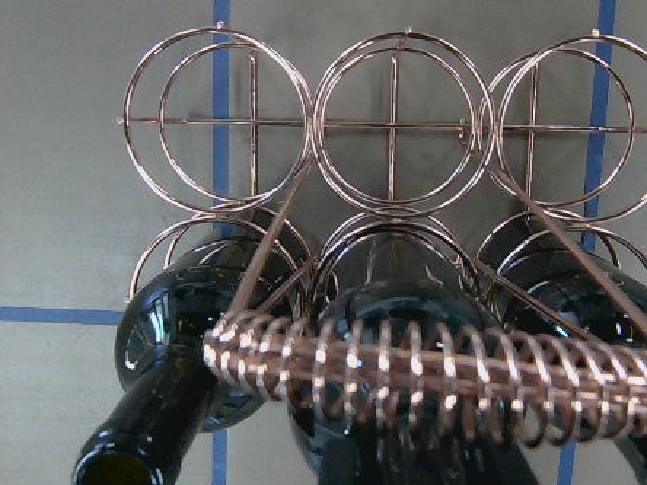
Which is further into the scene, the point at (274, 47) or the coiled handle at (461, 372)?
The point at (274, 47), it's more distant.

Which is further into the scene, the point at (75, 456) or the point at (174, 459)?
The point at (75, 456), it's more distant.

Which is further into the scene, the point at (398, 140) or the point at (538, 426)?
The point at (398, 140), it's more distant.

